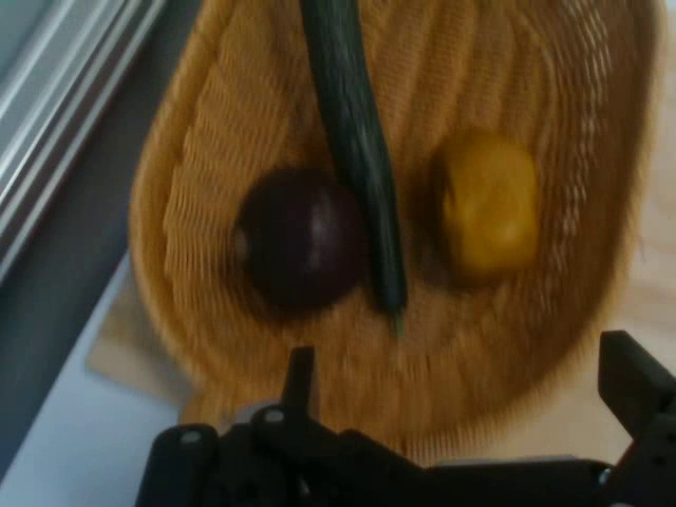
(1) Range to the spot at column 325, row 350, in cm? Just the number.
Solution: 35.9
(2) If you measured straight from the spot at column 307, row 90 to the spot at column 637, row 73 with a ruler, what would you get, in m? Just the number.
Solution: 0.188
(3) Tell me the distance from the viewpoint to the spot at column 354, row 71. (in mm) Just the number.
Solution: 349
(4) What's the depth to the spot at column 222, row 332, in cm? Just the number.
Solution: 35.4
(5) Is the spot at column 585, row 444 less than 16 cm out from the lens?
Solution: No.
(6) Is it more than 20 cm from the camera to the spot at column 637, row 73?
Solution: Yes.
